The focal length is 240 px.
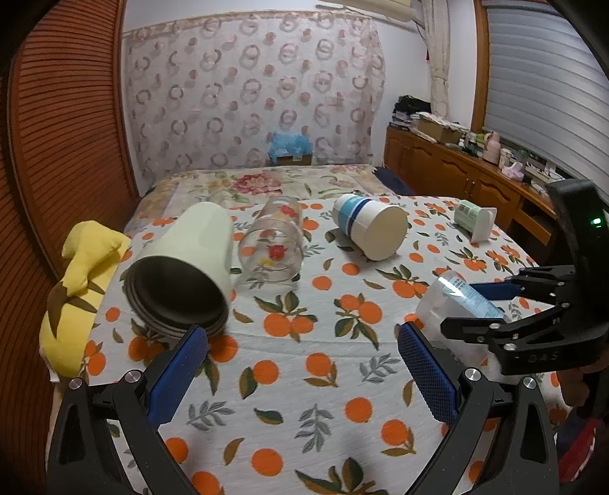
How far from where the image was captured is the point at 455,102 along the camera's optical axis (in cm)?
155.2

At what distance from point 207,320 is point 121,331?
0.106 m

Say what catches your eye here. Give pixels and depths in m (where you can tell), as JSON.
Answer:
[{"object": "clear cup", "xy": [453, 301]}, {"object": "printed glass", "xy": [274, 245]}, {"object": "yellow plush", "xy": [79, 289]}, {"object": "white cup", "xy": [370, 225], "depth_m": 0.251}, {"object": "cream mug", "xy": [184, 270]}, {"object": "small green-and-white container", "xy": [475, 220], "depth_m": 0.316}]

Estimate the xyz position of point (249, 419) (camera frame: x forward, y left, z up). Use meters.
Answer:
(0.134, 0.040, -0.122)

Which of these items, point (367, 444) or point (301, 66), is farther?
point (301, 66)

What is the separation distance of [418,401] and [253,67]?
221.8 cm

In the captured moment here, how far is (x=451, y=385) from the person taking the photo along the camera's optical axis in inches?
2.36

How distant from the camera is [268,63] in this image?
1.548 m

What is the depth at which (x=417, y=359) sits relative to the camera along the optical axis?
8.6cm

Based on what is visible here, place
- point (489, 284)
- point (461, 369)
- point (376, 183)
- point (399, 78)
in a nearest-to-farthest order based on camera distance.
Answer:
1. point (461, 369)
2. point (489, 284)
3. point (376, 183)
4. point (399, 78)

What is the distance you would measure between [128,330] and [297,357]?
17.5 cm

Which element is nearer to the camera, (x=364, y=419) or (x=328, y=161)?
(x=364, y=419)

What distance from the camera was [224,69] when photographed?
1489 mm

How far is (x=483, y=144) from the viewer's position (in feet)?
4.402

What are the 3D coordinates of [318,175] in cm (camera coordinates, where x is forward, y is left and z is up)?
(133.5, -7.9, 41.8)

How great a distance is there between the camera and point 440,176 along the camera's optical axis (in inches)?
60.57

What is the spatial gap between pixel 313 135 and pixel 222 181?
3.819ft

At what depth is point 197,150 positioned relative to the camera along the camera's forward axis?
6.016ft
